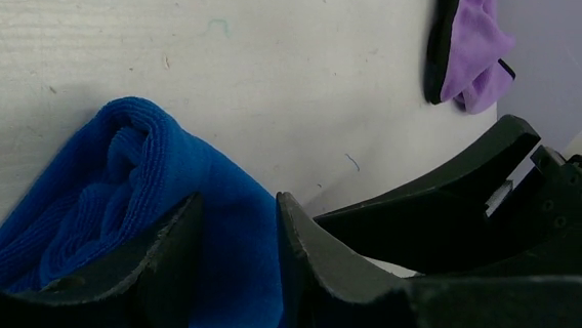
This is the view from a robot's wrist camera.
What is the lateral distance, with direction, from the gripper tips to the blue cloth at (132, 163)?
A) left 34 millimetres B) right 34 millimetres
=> A) left 34 millimetres
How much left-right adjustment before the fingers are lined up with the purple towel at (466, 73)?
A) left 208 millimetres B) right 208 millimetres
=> B) right 208 millimetres
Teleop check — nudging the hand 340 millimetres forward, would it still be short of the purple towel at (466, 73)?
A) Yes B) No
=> B) No
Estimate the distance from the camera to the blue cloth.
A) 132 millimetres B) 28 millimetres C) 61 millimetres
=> A) 132 millimetres
